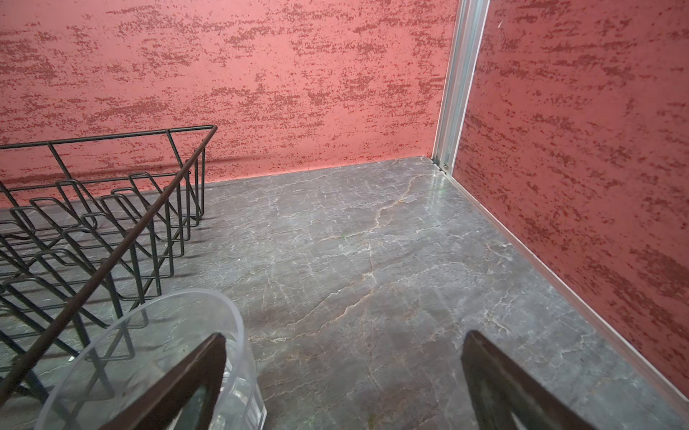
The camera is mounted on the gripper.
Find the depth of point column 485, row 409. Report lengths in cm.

~7.8 centimetres

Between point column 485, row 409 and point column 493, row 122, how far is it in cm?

~40.5 centimetres

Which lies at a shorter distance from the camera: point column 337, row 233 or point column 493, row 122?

point column 337, row 233

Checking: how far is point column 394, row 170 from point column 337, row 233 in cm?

~18.4 centimetres

